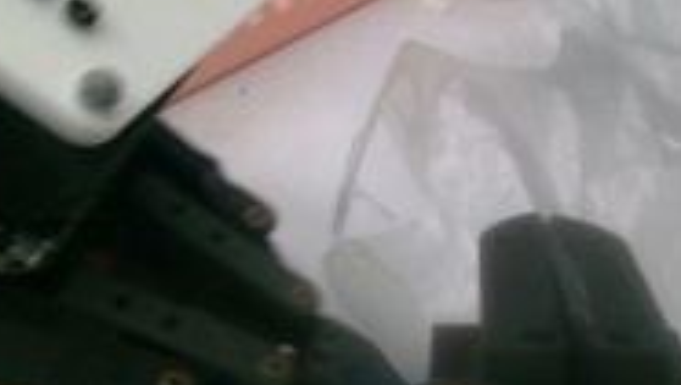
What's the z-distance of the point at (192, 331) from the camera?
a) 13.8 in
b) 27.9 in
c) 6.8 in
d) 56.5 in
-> c
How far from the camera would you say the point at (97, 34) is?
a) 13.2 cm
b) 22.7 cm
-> a
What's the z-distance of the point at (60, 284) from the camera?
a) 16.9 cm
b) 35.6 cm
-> a
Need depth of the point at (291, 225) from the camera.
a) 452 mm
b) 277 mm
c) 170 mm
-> b
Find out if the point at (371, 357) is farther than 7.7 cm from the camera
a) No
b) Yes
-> b
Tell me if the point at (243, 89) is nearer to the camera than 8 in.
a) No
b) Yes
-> a
